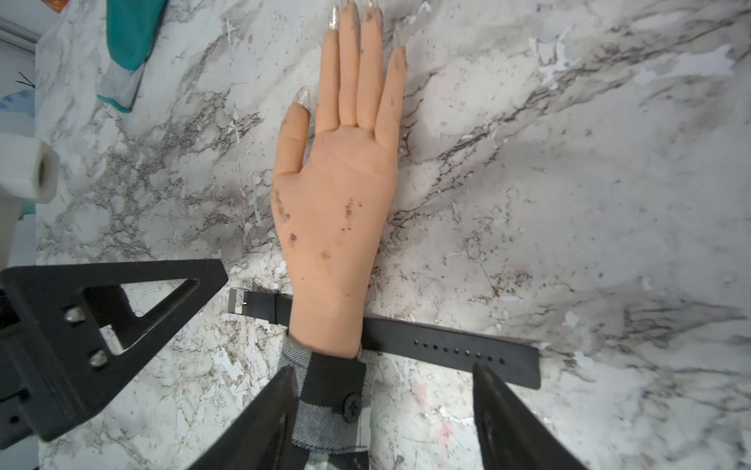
(1) Given the gripper's current pointing direction, how far ahead of the fingertips is the strap?
Solution: 2 in
(2) Would a 0.73 in advance of the TCP along its approach vector fall short of the sleeve? True or false?
Solution: True
(3) With respect to the gripper, is the sleeve located on the left or on the right?
Solution: Left
(4) Horizontally speaking, is the strap right of the tool tip? True or false?
Solution: True
